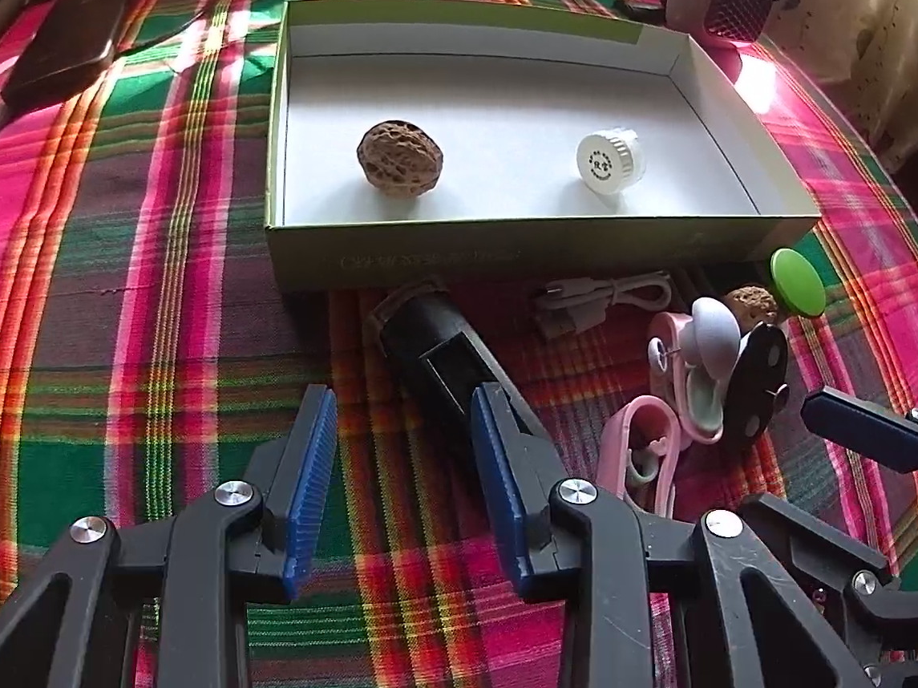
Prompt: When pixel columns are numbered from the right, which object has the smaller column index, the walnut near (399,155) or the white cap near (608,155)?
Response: the white cap

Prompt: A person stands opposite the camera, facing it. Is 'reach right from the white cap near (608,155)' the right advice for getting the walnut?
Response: yes

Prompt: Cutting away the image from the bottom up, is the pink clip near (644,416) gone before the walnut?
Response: yes

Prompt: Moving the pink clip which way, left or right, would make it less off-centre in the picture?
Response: left

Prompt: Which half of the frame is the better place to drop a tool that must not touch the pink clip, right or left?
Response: left

